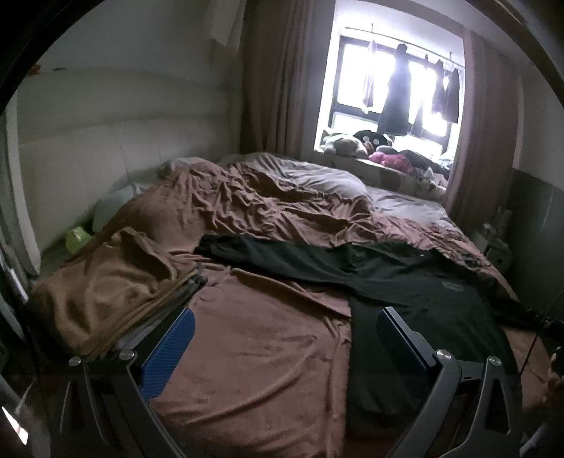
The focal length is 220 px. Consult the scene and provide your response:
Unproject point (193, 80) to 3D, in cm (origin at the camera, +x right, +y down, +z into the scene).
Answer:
(-49.1, -89.2, 85.6)

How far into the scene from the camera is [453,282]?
58.1 cm

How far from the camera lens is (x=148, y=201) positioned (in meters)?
0.57

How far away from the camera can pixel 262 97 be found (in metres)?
1.37

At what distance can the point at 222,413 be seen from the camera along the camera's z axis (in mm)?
225

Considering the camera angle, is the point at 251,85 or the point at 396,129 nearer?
the point at 251,85

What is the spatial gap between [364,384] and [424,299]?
342mm

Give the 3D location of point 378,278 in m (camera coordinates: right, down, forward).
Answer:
(0.274, 0.099, 0.580)

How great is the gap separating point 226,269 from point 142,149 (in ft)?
2.19

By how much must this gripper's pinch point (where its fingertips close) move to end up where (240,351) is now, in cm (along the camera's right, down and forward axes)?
(-7.4, 15.1, 20.6)

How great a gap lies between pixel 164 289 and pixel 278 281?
0.25m

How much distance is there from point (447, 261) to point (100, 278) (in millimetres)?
1050

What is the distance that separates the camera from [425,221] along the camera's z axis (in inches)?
41.17

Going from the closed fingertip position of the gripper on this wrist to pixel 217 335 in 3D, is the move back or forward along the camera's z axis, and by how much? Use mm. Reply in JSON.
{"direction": "forward", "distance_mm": 227}

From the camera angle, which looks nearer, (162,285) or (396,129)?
(162,285)

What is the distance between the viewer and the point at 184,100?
0.86m

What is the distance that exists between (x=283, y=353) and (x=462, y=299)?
1.939ft

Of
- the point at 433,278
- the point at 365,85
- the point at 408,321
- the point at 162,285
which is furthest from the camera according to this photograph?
the point at 365,85

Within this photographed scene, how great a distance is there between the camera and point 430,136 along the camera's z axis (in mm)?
1847

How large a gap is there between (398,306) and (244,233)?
519mm

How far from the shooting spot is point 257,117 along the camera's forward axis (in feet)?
4.79

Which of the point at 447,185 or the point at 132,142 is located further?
the point at 447,185

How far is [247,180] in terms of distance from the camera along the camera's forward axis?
1.02m

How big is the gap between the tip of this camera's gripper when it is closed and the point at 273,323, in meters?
0.30

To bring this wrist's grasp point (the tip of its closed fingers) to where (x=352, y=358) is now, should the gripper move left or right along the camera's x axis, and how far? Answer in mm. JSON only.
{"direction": "right", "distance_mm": 126}

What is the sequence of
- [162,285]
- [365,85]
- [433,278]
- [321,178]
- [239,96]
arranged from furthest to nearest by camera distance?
[365,85] → [239,96] → [321,178] → [433,278] → [162,285]

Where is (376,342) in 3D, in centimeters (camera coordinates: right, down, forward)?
(18.5, 19.6, 37.2)
